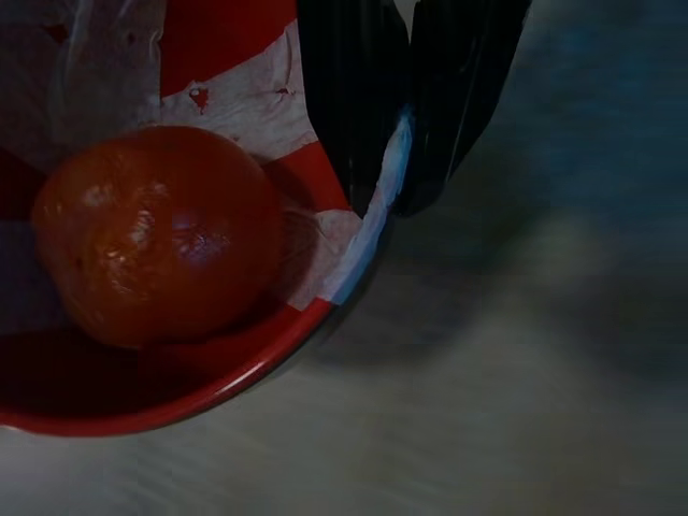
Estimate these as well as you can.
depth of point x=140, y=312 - 9.7 centimeters
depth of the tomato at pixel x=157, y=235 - 9.9 centimeters
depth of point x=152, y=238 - 9.8 centimeters
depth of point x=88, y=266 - 9.8 centimeters
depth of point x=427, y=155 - 7.3 centimeters
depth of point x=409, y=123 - 7.2 centimeters
